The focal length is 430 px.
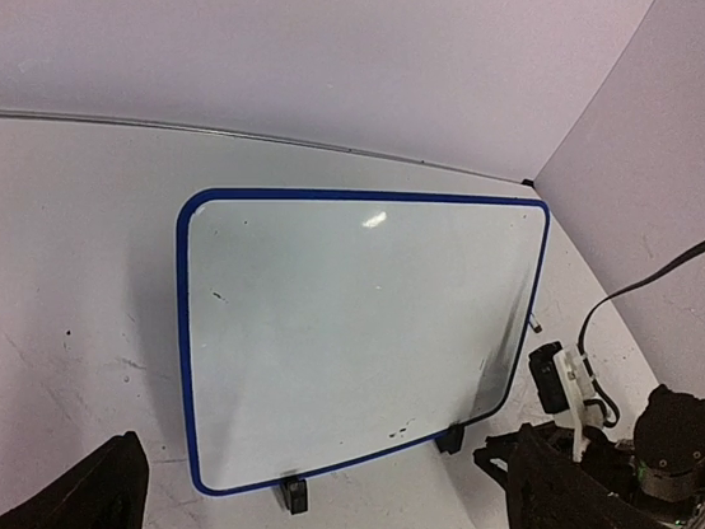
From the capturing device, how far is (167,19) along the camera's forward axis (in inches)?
18.18

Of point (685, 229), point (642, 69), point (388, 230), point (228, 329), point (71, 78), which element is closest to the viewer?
point (228, 329)

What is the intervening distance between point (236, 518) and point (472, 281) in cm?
25.2

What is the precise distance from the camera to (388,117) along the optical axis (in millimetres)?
686

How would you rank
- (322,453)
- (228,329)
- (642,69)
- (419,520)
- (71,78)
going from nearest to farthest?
(228,329) → (322,453) → (419,520) → (71,78) → (642,69)

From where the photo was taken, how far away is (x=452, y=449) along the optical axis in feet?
1.228

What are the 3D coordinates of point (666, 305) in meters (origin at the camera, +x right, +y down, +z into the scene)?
(0.553, 0.079, 0.626)

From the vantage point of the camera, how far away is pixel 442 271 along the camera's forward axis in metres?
0.297

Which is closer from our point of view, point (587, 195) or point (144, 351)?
point (144, 351)

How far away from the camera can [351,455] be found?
1.044 feet

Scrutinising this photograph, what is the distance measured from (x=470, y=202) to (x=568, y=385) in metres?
0.158

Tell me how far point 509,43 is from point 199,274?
0.649 meters

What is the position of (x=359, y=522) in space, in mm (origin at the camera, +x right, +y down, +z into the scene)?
(8, 210, 312)

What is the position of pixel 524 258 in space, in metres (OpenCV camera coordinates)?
(0.144, -0.004, 0.342)

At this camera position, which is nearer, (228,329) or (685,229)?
(228,329)

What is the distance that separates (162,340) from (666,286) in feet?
2.531

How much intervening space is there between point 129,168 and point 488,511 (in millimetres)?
545

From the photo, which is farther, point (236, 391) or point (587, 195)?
point (587, 195)

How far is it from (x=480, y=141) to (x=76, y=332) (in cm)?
72.9

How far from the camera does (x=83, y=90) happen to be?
0.494 m

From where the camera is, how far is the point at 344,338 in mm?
275

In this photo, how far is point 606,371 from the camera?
1.842 ft

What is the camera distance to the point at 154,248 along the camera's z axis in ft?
1.349
